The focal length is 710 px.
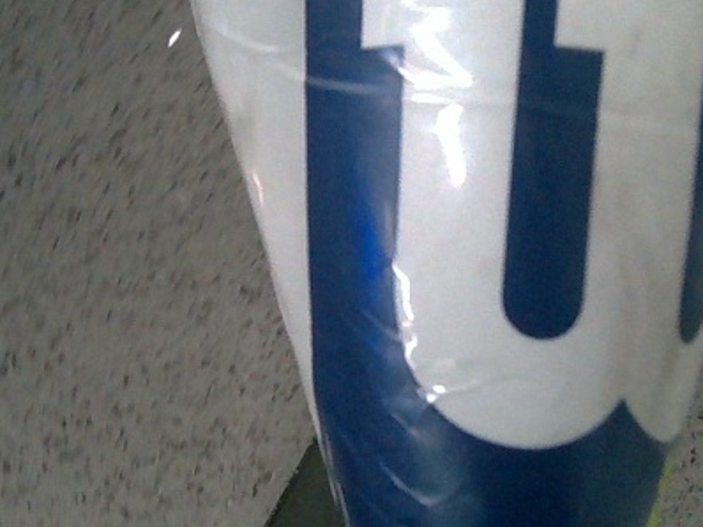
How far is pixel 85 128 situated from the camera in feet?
0.615

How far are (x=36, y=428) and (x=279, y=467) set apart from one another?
65 millimetres

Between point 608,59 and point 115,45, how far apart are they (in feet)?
0.533

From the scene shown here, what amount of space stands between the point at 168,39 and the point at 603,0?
0.519 feet

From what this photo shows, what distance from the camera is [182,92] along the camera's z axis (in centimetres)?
19.6

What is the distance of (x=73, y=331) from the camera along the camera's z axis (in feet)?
0.606

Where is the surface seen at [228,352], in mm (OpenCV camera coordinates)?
(-34, 25, 195)

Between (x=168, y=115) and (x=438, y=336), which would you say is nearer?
(x=438, y=336)

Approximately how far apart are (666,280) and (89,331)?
157 millimetres

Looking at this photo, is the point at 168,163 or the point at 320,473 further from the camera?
the point at 168,163

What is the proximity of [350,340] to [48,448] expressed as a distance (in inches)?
5.77

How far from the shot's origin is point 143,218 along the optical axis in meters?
0.191

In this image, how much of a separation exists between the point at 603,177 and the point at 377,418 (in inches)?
1.16

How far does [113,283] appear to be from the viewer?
7.40 inches

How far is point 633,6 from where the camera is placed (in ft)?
0.209

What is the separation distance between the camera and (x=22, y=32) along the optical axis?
18.6 cm

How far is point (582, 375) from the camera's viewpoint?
6.1 centimetres

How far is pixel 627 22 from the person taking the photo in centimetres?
6.4

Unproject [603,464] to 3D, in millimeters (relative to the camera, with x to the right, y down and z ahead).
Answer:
(21, 17, 61)

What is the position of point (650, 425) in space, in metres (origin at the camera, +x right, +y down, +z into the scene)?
(0.027, 0.015, 0.064)
